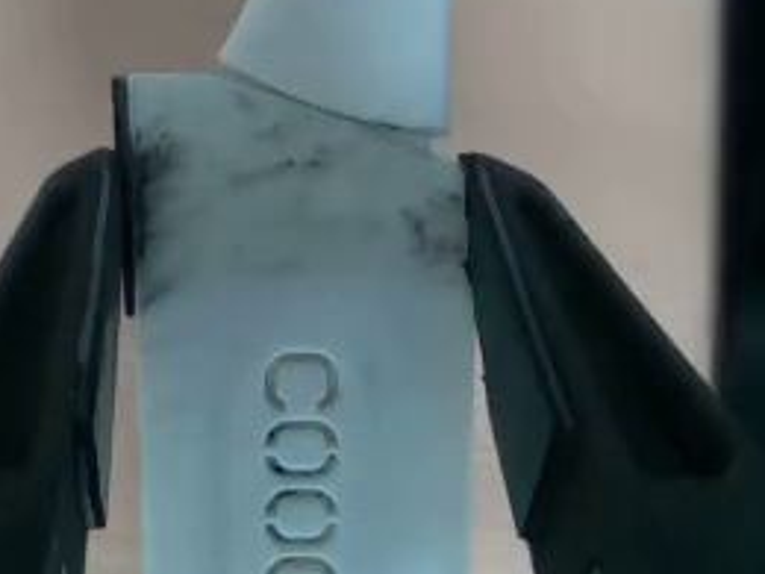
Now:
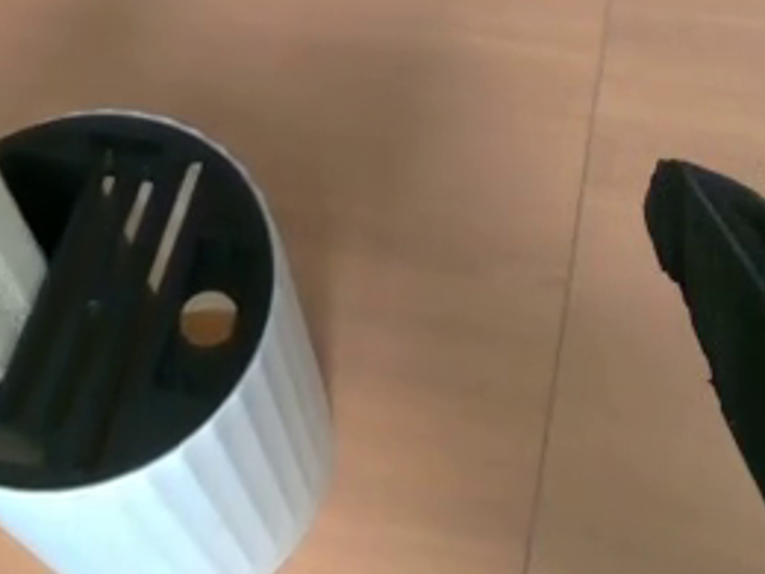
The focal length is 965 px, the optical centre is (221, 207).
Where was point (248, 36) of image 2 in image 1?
out of view
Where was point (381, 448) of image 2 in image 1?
out of view
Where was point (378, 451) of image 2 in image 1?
out of view
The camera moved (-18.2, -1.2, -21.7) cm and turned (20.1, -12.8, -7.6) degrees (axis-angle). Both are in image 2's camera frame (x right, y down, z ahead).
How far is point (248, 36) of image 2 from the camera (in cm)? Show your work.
In image 1: out of view, so can't triangulate
Estimated depth ≈ 67.7 cm
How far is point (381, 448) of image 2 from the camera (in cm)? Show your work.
In image 1: out of view, so can't triangulate
Estimated depth ≈ 50.0 cm
